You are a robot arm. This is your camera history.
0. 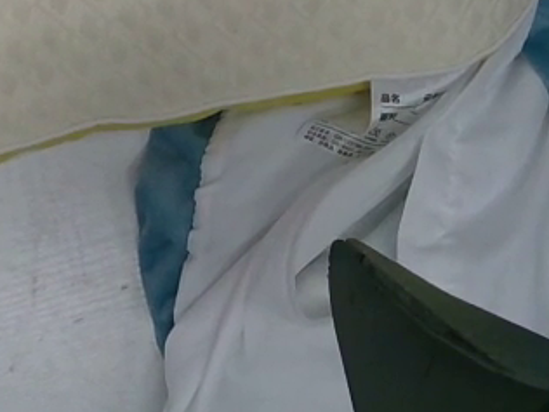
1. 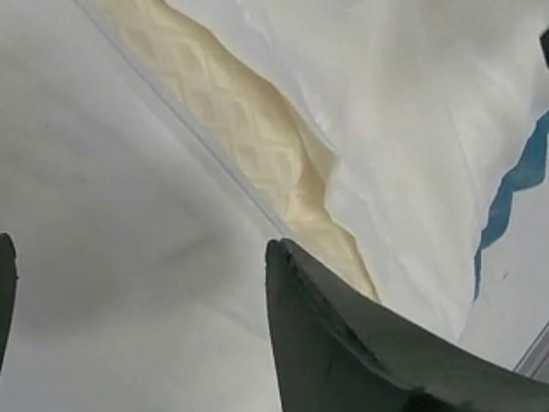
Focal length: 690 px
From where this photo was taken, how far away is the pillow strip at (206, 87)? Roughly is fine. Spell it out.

Nine inches

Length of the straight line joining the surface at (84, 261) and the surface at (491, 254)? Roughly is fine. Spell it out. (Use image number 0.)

Eight inches

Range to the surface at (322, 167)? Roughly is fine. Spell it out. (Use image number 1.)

Ten inches

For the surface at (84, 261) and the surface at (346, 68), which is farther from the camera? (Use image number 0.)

The surface at (84, 261)

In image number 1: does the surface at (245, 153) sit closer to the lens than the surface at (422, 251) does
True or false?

True

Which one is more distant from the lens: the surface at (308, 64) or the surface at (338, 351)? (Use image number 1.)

The surface at (308, 64)

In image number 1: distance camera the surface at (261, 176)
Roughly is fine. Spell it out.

Ten inches

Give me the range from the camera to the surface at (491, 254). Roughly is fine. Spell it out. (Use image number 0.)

Fifteen inches

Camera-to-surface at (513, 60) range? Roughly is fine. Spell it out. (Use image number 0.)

Fourteen inches

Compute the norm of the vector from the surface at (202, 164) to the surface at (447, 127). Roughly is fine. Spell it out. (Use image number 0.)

Five inches

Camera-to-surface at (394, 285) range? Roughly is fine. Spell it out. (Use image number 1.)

Eleven inches

